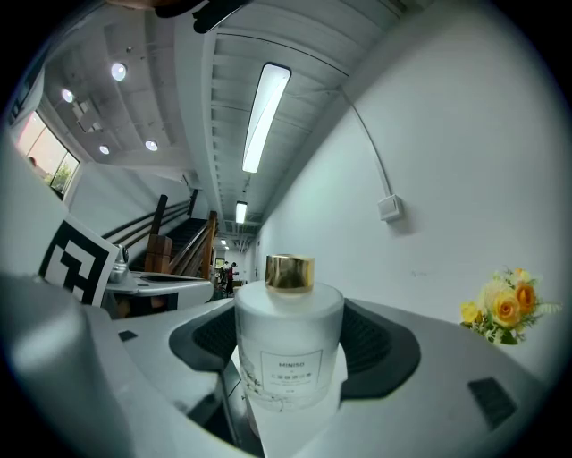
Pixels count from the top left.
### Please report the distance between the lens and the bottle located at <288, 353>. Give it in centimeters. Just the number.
5.3

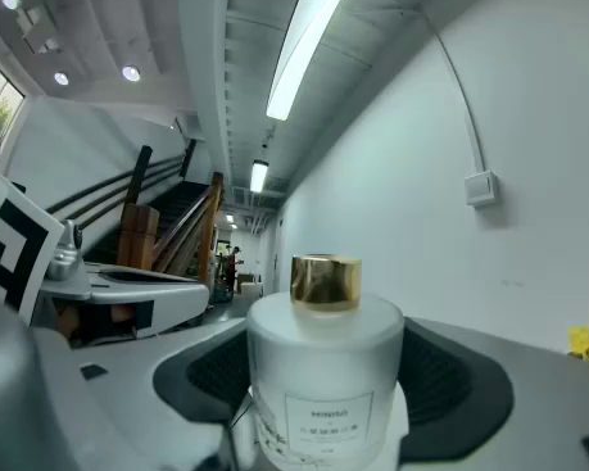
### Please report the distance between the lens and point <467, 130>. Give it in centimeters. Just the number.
44.5

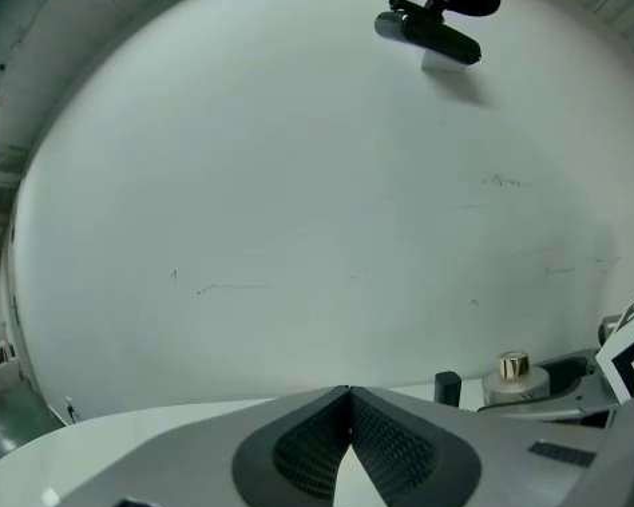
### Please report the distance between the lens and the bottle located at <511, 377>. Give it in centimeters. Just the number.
10.2

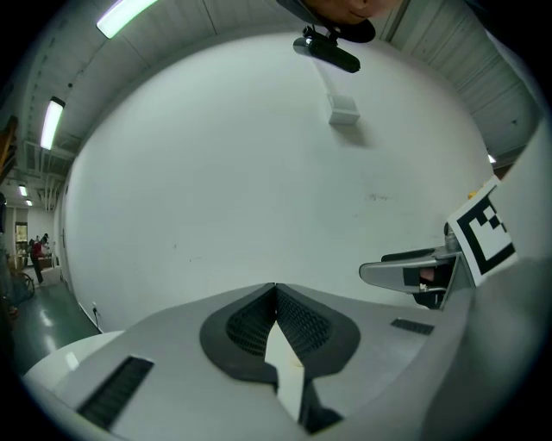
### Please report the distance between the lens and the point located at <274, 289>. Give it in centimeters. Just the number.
9.6

